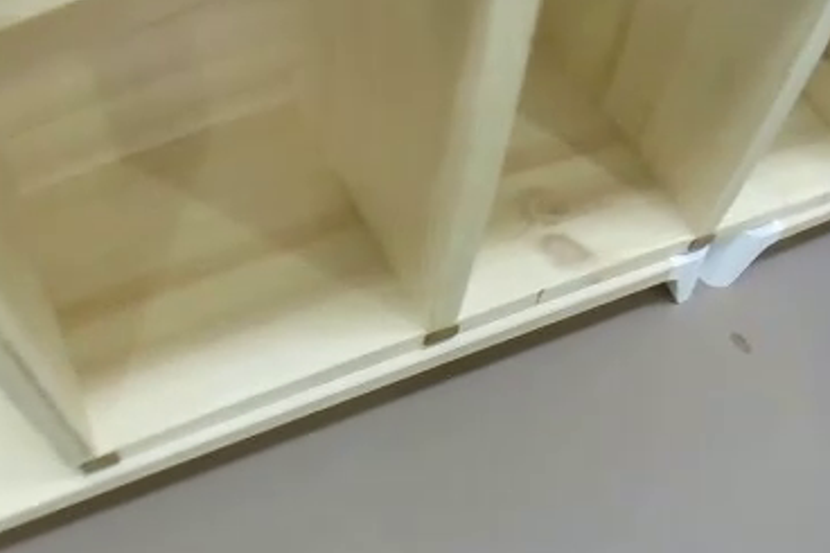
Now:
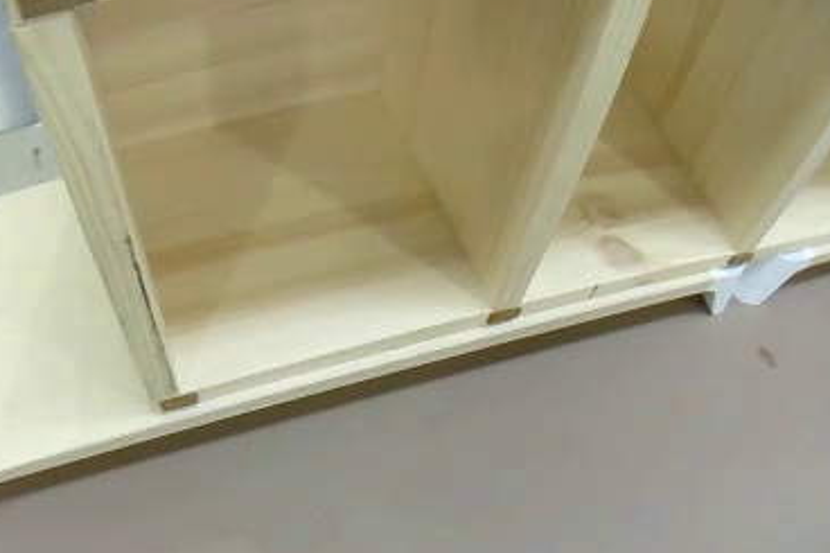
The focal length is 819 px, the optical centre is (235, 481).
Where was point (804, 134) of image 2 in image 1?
[756, 100]
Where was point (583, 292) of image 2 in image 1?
[527, 299]
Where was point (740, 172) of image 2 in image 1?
[692, 148]
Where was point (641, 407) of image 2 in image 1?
[605, 413]
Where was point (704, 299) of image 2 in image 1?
[667, 287]
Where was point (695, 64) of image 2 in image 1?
[632, 34]
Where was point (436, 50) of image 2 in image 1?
[337, 54]
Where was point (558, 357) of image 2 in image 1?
[510, 368]
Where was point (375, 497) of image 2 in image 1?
[321, 540]
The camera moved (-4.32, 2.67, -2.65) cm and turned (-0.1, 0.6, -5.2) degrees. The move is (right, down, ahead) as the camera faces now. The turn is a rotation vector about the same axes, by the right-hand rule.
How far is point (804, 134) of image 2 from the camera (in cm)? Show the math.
Match in image 1: (756, 100)
Lens distortion: too large to triangulate
Depth by eye: about 35.4 cm
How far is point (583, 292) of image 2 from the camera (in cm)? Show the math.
Match in image 1: (527, 299)
Lens distortion: too large to triangulate
Depth by eye: about 44.8 cm
